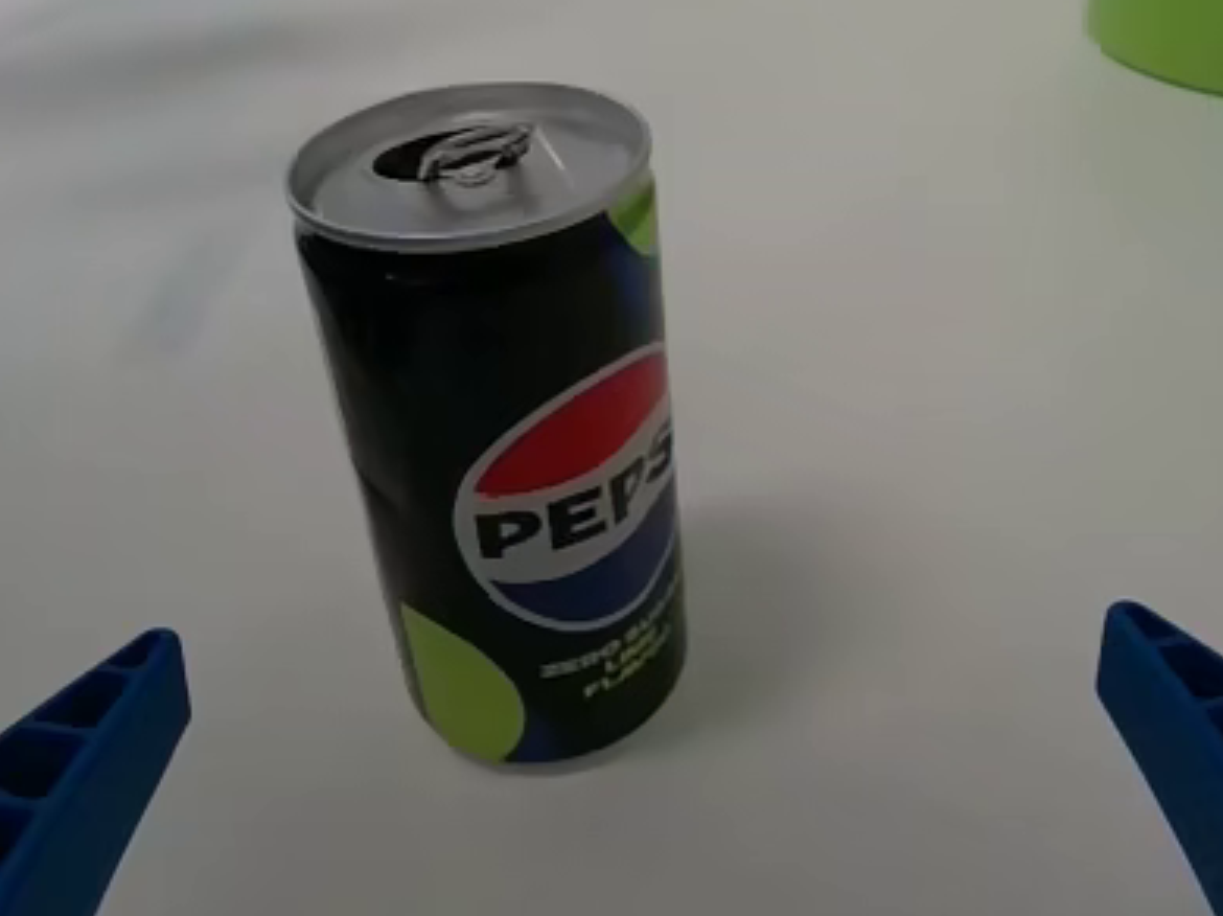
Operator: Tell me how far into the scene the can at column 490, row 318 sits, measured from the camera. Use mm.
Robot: 159 mm
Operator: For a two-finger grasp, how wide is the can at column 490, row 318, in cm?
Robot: 4.8 cm
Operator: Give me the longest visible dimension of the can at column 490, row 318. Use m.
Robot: 0.110 m
